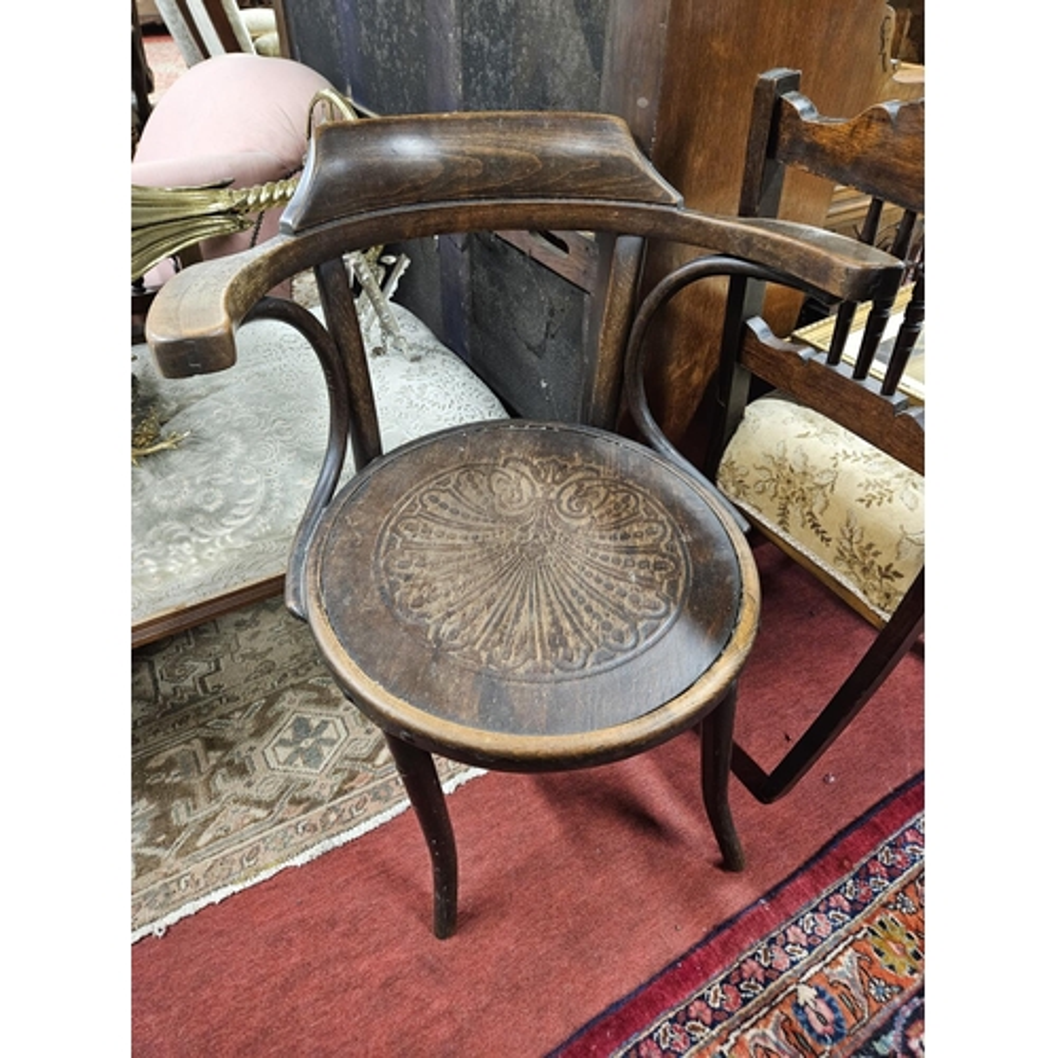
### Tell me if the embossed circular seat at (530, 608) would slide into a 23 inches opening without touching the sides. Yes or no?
yes

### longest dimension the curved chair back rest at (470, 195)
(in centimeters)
62.7 centimeters

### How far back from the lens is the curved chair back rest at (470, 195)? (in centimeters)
83.6 centimeters

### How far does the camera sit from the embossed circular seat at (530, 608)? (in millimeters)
750 millimeters

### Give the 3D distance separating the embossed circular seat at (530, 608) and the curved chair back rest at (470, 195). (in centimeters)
37.4 centimeters

